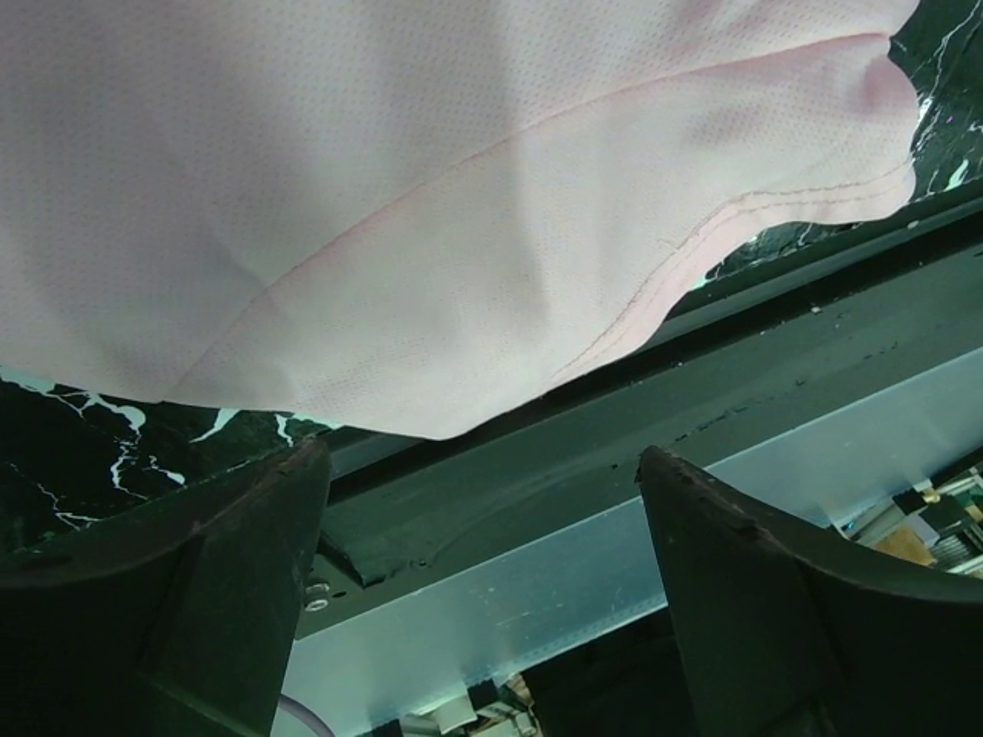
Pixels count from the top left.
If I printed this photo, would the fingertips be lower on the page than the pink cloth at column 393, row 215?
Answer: yes
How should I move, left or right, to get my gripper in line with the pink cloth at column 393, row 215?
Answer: left
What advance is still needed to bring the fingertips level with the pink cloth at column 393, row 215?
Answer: ~26 millimetres
